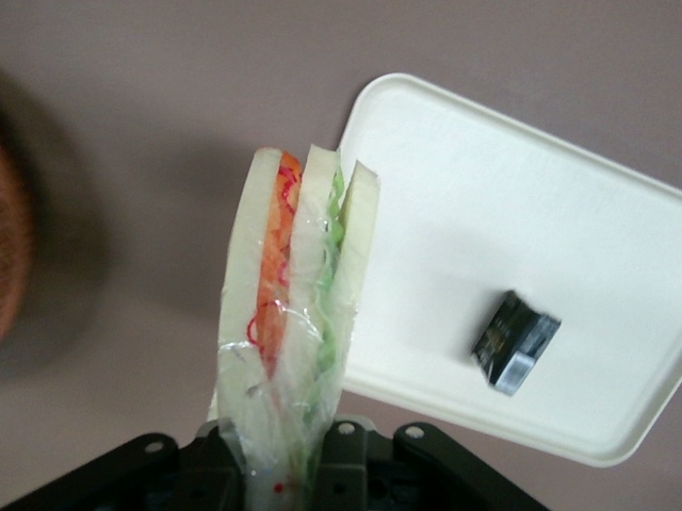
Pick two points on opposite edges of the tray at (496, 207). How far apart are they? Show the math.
True size ≈ 27.9 cm
Opposite edges: (459, 423), (549, 135)
Size in the image = √((549 - 459)² + (423 - 135)²) = 302 px
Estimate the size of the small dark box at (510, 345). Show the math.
True size ≈ 6.7 cm
Opposite edges: (488, 380), (532, 311)
Size in the image = √((532 - 488)² + (380 - 311)²) = 82 px
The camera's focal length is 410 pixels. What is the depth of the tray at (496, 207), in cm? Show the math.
Depth = focal length · true size / size in the image = 410 · 27.9 / 302 = 37.9 cm
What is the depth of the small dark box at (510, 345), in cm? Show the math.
Depth = focal length · true size / size in the image = 410 · 6.7 / 82 = 33.5 cm
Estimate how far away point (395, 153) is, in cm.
33.7
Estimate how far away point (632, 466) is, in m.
0.429
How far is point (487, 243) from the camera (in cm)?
36.0
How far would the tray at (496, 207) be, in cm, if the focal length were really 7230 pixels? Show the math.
Depth = focal length · true size / size in the image = 7230 · 27.9 / 302 = 667.9 cm
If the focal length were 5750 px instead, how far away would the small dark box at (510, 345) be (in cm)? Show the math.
Depth = focal length · true size / size in the image = 5750 · 6.7 / 82 = 469.8 cm
